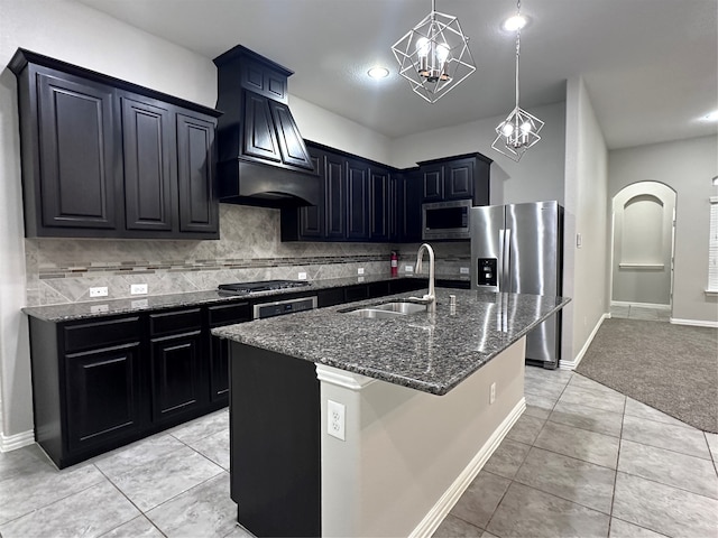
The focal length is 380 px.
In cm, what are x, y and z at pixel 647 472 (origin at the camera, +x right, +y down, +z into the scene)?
(164, 116, 218)

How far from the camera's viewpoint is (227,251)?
3621 mm

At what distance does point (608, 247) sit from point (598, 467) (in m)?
5.92

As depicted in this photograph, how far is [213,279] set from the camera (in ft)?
11.5

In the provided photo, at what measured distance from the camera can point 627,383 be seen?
3.58 m

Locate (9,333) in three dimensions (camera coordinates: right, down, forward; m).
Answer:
(-2.20, 0.41, 2.41)

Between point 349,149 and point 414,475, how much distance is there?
170 inches

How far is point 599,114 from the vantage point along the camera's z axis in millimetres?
4914

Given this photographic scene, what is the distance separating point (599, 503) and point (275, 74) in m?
3.96

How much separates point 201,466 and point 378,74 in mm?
3583

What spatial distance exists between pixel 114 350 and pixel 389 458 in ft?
6.09

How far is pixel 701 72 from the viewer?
3.73 metres

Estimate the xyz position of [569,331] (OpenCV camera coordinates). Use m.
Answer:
(2.19, 0.65, 3.98)

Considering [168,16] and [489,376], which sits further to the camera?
[168,16]

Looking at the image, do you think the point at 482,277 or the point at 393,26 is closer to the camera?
the point at 393,26

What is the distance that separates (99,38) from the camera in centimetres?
275

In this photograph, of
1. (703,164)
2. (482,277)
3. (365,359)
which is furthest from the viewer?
(703,164)

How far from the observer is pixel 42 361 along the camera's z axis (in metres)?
2.36

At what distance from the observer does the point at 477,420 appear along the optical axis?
221 cm

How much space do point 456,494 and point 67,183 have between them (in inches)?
113

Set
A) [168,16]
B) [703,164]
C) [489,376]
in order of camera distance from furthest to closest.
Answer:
1. [703,164]
2. [168,16]
3. [489,376]

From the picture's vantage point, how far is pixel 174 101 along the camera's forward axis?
2.86 m

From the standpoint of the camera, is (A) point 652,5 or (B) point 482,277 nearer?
(A) point 652,5
